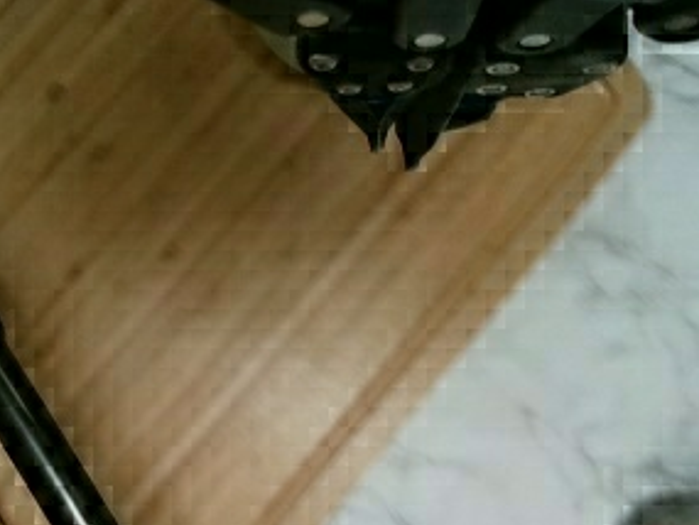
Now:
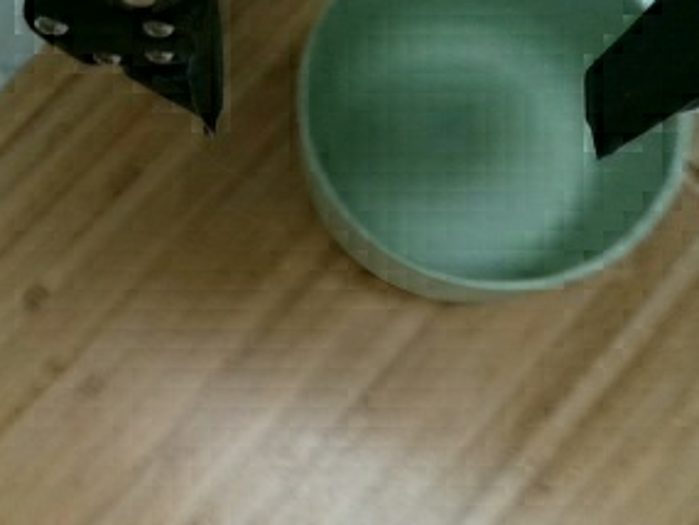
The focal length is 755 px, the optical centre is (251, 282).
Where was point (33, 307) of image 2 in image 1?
[54, 99]
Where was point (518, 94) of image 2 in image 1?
out of view
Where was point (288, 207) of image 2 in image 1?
[234, 24]
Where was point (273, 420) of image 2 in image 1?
[225, 174]
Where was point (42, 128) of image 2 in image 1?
out of view
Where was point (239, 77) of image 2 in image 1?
out of view
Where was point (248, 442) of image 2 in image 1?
[208, 189]
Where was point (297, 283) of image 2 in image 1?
[241, 79]
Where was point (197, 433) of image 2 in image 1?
[172, 184]
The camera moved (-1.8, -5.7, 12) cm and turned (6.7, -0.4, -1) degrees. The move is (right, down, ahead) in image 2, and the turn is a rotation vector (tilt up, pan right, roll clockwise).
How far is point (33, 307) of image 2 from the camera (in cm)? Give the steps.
In image 1: (54, 99)
Lens distortion: small
Corrected for the turn = (54, 99) rotated by (-6.7, 0.4, 1) degrees = (66, 187)
Disparity in y = 187 - 307 = -120 px
Pixels from centre = 187 - 282 = -95 px
Depth = (focal length * move down - pixels from centre * move ahead) / disparity = (755 * (-5.7) - (-95) * 12) / (-120) = (-4303.5 - (-1140)) / (-120) = -3163.5 / (-120) = 26.4 cm
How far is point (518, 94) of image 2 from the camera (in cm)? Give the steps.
In image 1: out of view, so can't triangulate
Estimated depth ≈ 27.2 cm
